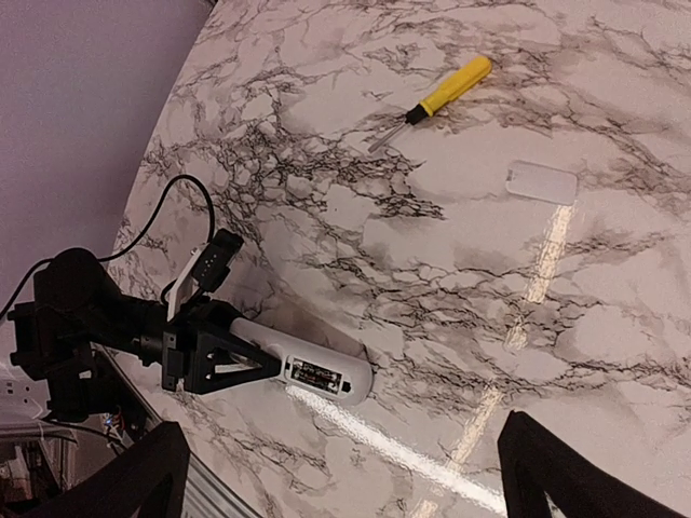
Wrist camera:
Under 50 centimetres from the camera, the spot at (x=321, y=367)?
yes
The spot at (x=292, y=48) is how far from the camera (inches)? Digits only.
17.5
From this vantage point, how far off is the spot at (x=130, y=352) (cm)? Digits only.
31.1
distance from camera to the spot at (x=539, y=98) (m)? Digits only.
0.279
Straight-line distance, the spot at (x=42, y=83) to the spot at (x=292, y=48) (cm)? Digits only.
44.0
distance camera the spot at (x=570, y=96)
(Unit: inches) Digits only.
10.4
